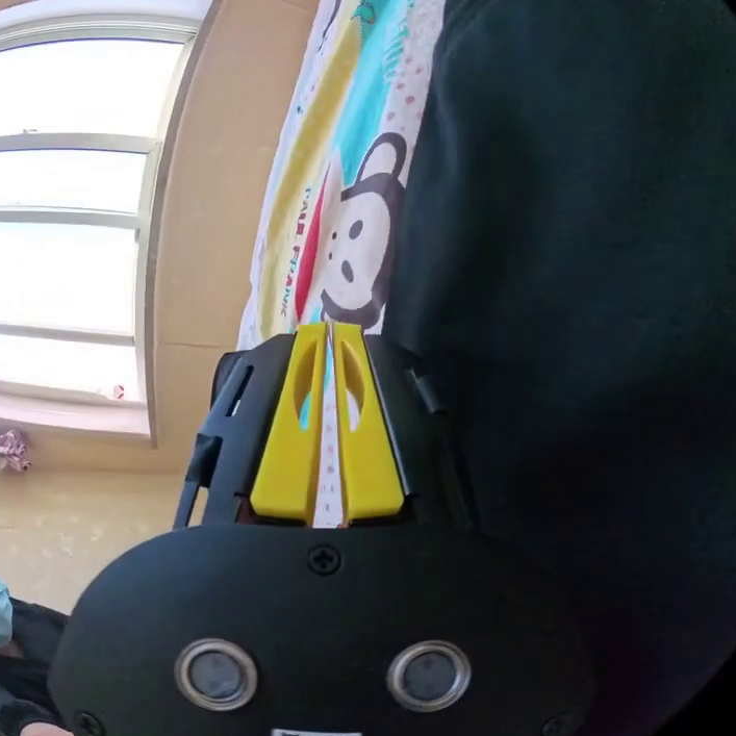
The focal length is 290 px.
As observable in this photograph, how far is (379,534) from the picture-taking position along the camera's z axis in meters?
0.053

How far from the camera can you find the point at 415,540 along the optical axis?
0.053 metres

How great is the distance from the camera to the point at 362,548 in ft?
0.166

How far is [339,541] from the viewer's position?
0.168ft

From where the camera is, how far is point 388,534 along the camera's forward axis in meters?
0.054
